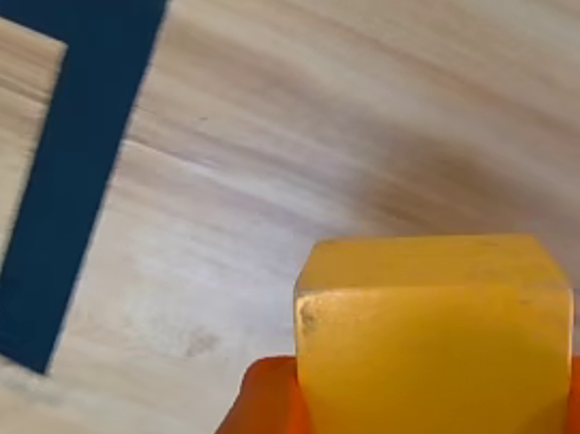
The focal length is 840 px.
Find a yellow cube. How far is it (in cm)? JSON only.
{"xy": [431, 338], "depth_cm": 12.6}
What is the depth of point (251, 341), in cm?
21.8
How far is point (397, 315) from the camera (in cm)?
12.5
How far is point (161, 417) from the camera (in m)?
0.225
